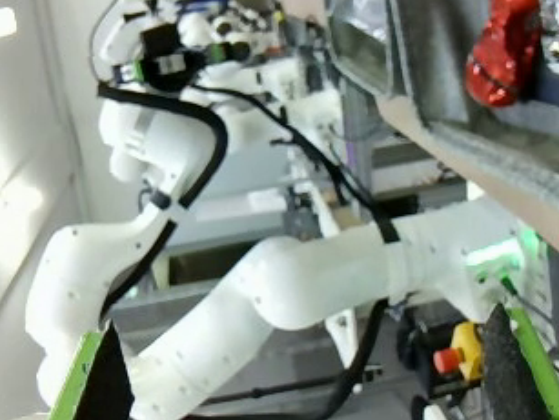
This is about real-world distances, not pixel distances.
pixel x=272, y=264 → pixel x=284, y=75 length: 157.6 centimeters
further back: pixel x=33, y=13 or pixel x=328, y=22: pixel x=33, y=13
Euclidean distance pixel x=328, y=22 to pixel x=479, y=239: 37.2 centimeters
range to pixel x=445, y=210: 95.9 centimeters
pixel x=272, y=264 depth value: 87.3 centimeters
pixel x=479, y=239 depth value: 91.6 centimeters
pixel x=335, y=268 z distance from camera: 88.4 centimeters
